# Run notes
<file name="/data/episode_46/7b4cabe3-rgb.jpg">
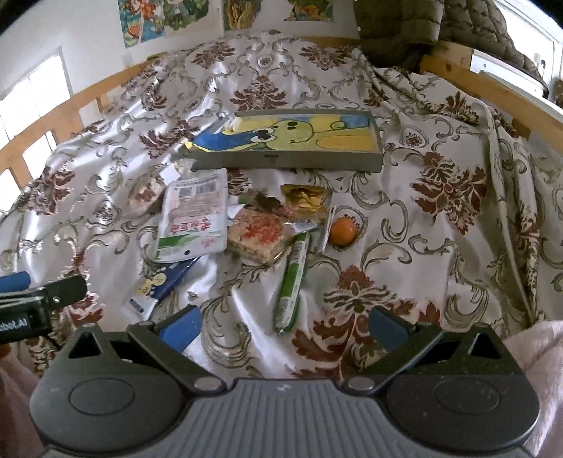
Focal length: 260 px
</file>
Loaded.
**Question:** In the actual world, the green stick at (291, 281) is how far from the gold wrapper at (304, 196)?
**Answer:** ~15.9 centimetres

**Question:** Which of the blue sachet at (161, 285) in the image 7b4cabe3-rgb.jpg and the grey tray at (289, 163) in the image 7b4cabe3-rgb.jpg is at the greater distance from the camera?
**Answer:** The grey tray

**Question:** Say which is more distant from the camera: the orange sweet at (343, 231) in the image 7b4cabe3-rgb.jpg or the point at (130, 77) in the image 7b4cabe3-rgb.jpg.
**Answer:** The point at (130, 77) in the image 7b4cabe3-rgb.jpg

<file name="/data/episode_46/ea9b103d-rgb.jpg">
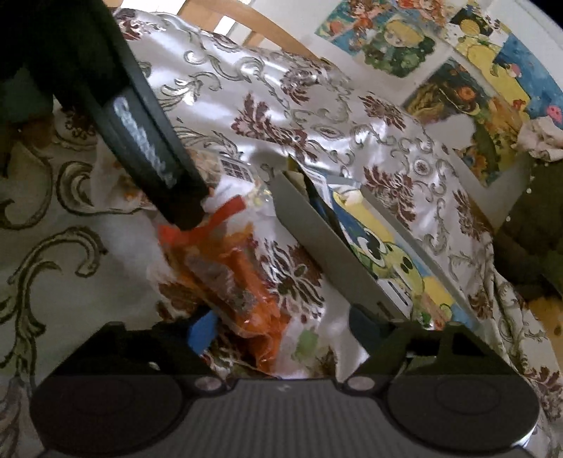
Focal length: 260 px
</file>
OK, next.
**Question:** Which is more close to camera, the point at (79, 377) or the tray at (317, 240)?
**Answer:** The point at (79, 377)

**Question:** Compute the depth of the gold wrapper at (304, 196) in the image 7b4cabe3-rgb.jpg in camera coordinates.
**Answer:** ~38.8 centimetres

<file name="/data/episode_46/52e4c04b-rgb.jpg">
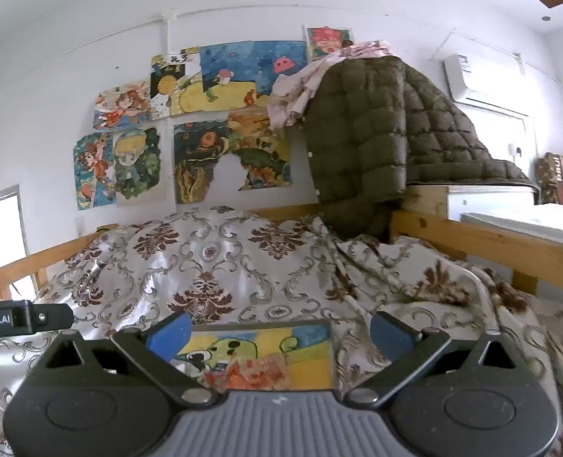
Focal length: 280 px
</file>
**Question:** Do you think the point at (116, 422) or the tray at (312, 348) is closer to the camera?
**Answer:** The point at (116, 422)

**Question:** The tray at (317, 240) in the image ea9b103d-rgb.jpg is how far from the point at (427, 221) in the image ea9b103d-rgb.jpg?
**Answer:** ~44.0 centimetres

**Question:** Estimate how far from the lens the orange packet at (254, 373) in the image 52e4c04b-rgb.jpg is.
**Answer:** ~38.3 centimetres

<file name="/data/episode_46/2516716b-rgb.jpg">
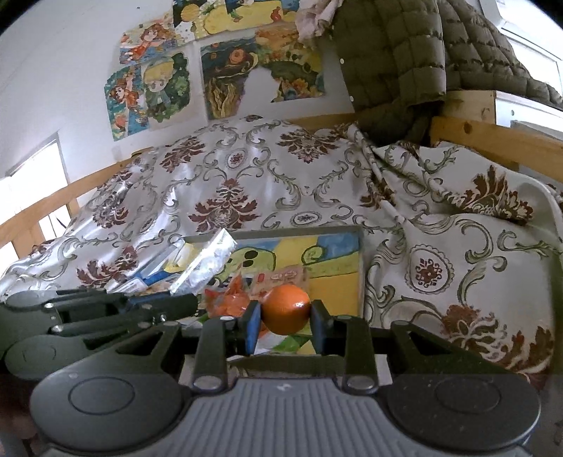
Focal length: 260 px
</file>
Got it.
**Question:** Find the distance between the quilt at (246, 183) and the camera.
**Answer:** ~63.4 centimetres

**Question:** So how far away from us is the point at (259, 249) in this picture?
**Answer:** ~45.1 centimetres

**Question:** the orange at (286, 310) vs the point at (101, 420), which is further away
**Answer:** The orange at (286, 310)

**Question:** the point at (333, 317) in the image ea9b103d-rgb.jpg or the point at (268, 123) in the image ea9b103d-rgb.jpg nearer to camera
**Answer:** The point at (333, 317) in the image ea9b103d-rgb.jpg

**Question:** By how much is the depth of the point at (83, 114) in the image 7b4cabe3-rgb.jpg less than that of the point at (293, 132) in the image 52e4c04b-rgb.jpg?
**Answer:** 65.4 centimetres

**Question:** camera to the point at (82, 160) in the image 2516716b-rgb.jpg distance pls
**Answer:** ~112.7 centimetres

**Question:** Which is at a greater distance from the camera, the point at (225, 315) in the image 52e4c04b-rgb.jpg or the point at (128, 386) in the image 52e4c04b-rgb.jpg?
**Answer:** The point at (225, 315) in the image 52e4c04b-rgb.jpg

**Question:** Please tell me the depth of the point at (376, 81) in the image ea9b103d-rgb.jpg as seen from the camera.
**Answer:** ~94.2 centimetres

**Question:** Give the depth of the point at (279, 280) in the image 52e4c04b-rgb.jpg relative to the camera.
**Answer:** ~72.9 centimetres

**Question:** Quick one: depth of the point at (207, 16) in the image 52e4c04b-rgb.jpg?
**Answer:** ~113.7 centimetres

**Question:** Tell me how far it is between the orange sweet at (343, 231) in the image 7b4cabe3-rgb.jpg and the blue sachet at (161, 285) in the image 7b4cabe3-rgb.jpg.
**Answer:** ~22.1 centimetres

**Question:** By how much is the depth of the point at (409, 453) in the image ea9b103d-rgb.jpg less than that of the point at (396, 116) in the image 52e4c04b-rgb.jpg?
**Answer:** 68.3 centimetres

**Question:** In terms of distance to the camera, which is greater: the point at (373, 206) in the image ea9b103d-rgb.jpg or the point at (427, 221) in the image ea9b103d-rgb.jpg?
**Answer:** The point at (427, 221) in the image ea9b103d-rgb.jpg

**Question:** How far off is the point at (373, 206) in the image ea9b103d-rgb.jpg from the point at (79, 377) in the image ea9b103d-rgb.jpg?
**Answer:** ~46.4 centimetres

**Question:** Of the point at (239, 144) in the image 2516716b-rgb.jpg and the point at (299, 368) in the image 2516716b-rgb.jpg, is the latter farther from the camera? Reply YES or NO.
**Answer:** NO

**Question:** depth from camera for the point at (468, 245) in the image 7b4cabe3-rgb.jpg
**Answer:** ~29.6 centimetres

